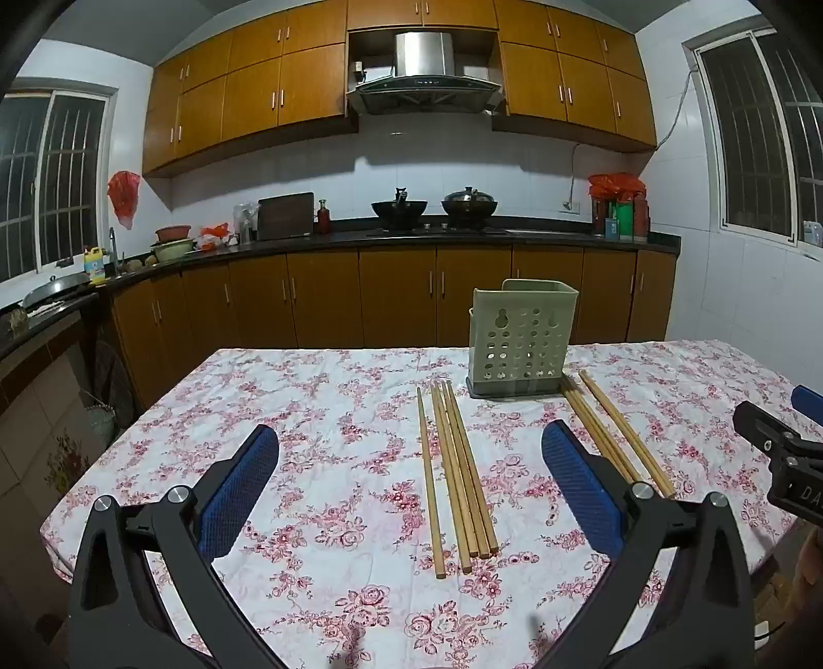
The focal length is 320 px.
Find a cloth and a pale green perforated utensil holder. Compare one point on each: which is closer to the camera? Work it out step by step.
Cloth: pixel (329, 567), depth: about 18.0 cm
Pale green perforated utensil holder: pixel (521, 323), depth: about 36.8 cm
Comparison: 18.0 < 36.8
Closer to the camera: cloth
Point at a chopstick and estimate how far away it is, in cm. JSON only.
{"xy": [452, 409], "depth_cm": 37.8}
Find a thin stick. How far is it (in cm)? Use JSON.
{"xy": [424, 433], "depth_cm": 33.8}
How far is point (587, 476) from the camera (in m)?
0.078
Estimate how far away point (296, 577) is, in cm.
16.8
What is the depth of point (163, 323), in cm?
139.1
